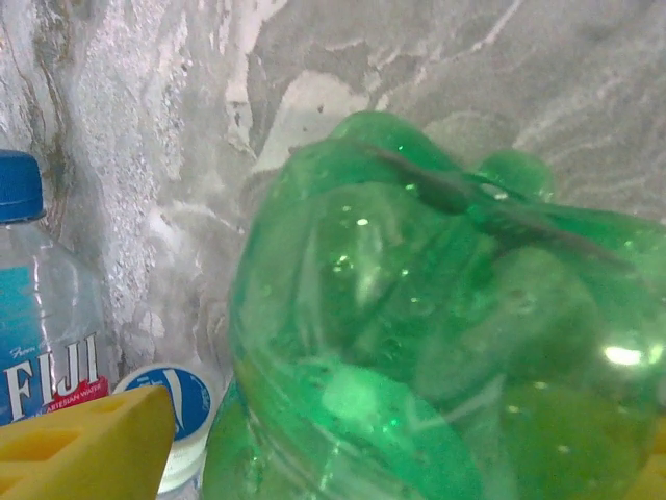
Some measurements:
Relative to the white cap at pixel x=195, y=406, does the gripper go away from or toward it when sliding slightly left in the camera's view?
toward
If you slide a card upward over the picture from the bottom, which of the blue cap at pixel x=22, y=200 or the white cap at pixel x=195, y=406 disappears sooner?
the white cap
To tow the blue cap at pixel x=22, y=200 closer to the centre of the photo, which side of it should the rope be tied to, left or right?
right
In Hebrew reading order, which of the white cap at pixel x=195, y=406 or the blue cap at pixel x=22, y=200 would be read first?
the white cap
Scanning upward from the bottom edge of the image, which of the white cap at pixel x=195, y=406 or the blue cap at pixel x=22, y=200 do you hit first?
the white cap
